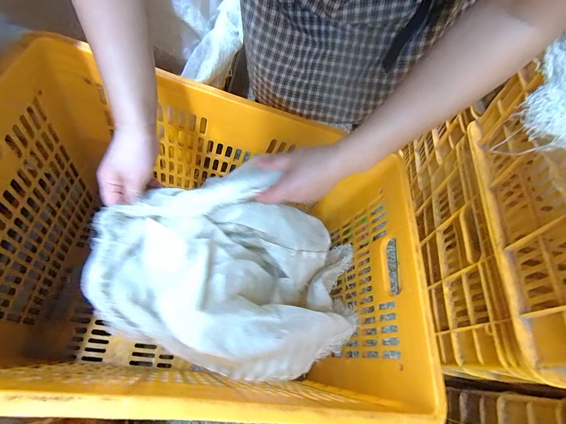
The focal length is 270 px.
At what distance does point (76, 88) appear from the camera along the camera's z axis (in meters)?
0.523

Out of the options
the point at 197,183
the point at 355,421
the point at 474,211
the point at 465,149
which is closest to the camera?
the point at 355,421

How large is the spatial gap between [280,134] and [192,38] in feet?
1.755

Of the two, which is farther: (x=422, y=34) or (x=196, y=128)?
(x=196, y=128)

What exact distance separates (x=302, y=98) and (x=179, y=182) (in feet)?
1.240

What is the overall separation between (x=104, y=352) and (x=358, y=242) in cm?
61.1

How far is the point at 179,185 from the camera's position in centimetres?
72.1

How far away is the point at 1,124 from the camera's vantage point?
35.3 cm

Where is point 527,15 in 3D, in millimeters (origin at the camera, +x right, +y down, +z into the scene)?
(196, -158, 231)

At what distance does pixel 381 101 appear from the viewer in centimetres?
50.0

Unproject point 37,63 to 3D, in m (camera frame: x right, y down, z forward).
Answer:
(-0.366, -0.221, 0.392)

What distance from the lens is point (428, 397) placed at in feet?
1.181

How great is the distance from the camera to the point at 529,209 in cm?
40.7

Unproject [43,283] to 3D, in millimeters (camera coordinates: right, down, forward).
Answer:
(-506, 151, 545)

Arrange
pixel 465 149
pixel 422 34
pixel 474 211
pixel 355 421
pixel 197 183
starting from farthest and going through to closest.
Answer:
1. pixel 197 183
2. pixel 465 149
3. pixel 474 211
4. pixel 422 34
5. pixel 355 421

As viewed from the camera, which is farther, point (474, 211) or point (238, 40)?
point (238, 40)

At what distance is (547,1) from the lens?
0.724 ft

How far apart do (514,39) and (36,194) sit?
0.683 metres

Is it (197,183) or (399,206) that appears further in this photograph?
(197,183)

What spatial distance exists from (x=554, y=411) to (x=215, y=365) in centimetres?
47.5

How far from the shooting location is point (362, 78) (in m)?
0.508

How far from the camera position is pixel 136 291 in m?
0.325

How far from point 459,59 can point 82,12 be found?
389mm
